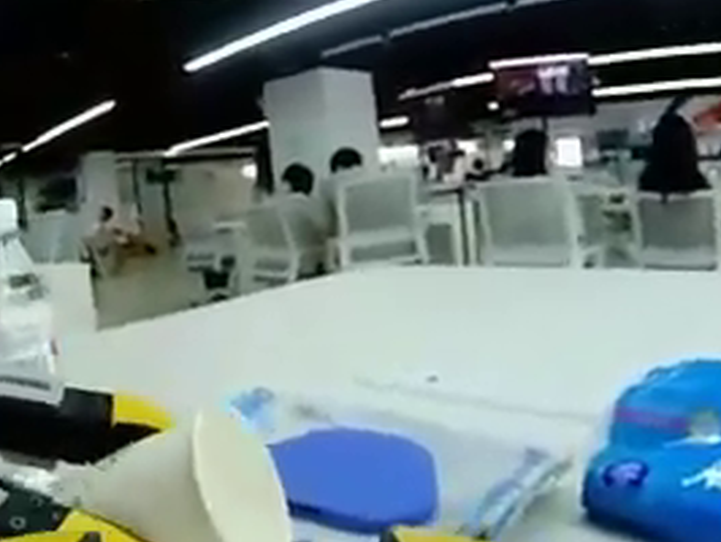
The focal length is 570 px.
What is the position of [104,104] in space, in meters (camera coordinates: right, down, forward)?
(-2.231, -1.524, 4.641)

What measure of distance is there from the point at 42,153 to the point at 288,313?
15.591ft

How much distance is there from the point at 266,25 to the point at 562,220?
3098 mm

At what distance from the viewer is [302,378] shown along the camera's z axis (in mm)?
511

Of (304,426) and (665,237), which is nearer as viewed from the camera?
(304,426)

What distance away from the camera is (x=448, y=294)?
86.0 centimetres

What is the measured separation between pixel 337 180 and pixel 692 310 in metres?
2.605

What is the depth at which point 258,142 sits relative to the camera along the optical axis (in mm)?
5146

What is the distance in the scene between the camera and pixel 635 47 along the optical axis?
4434mm

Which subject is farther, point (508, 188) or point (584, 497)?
point (508, 188)

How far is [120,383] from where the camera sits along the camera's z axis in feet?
1.699

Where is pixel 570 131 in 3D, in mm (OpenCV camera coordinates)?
(1278, -808, 3214)

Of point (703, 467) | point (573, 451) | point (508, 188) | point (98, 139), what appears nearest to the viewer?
point (703, 467)

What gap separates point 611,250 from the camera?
273.5cm

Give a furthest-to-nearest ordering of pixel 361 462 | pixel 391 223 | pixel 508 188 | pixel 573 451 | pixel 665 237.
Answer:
pixel 391 223 > pixel 508 188 > pixel 665 237 > pixel 573 451 > pixel 361 462

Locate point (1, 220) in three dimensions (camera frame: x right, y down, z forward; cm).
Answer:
(-21.2, -3.1, 29.5)

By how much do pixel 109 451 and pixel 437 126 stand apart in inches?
146.46

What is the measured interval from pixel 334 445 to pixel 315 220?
3.110 meters

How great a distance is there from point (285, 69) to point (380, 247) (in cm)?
273.7

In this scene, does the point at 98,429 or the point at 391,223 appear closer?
the point at 98,429

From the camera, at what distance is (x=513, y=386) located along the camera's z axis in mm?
443

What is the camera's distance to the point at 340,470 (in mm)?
278

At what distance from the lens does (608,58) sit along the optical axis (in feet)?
14.985
